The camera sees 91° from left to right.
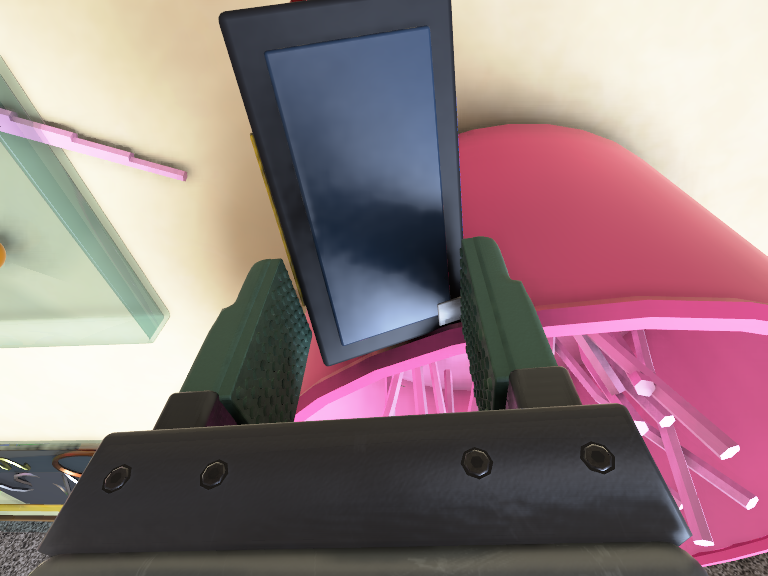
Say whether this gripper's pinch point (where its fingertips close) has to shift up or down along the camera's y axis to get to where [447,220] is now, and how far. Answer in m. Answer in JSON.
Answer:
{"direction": "up", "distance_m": 0.024}

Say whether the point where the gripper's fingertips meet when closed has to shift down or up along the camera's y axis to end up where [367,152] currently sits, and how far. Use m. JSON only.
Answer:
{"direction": "up", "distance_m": 0.040}

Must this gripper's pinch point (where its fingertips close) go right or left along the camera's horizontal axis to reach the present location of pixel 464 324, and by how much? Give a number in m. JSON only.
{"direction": "right", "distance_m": 0.029}

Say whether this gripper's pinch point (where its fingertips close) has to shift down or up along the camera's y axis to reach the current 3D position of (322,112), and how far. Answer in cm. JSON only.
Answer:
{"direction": "up", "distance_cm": 4.8}

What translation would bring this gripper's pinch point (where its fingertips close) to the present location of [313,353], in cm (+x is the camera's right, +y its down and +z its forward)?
(-3.7, 3.5, 7.7)

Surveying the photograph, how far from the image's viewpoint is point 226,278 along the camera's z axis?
1.402 feet

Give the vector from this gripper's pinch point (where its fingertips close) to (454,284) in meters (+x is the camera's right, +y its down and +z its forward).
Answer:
(0.029, -0.003, 0.010)

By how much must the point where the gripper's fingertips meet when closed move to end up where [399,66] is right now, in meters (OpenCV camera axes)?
(0.006, -0.061, -0.030)

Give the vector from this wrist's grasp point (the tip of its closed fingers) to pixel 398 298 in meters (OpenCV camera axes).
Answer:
(0.007, 0.002, 0.003)

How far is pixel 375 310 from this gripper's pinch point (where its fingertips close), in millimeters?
7

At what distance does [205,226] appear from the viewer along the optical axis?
382 mm

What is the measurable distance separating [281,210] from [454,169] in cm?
5.6

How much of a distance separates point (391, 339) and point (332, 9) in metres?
0.103

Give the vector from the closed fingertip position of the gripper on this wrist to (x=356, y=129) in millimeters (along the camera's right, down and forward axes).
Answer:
(-6, -45, -27)

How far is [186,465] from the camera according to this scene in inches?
2.55

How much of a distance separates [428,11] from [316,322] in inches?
3.82

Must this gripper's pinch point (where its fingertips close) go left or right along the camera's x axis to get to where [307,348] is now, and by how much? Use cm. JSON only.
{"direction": "left", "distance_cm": 2.6}

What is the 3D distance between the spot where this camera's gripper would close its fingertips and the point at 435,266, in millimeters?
22

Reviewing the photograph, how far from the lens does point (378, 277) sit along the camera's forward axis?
128 millimetres

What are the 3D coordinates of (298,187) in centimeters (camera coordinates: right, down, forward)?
(-2.5, -2.9, 10.9)
